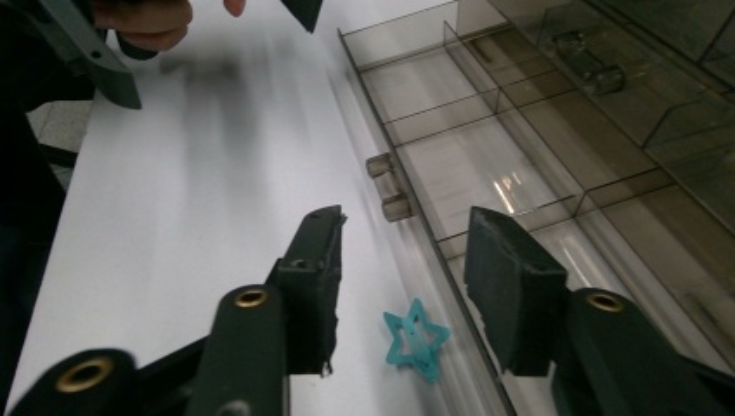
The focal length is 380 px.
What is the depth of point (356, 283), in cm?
15.9
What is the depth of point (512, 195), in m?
0.173
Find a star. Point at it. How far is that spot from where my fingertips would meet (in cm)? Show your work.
Where the fingertips would meet: pixel (396, 236), depth ≈ 11.2 cm
Star: pixel (425, 333), depth ≈ 14.3 cm
Forward = object depth - fingertip depth = 14.3 - 11.2 = 3.1 cm
Right of the fingertips ≈ 1.4 cm
Down from the fingertips ≈ 3.9 cm
Total distance = sqrt(forward^2 + right^2 + down^2) = sqrt(3.1^2 + 1.4^2 + 3.9^2) = 5.2 cm
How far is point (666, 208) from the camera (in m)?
0.156
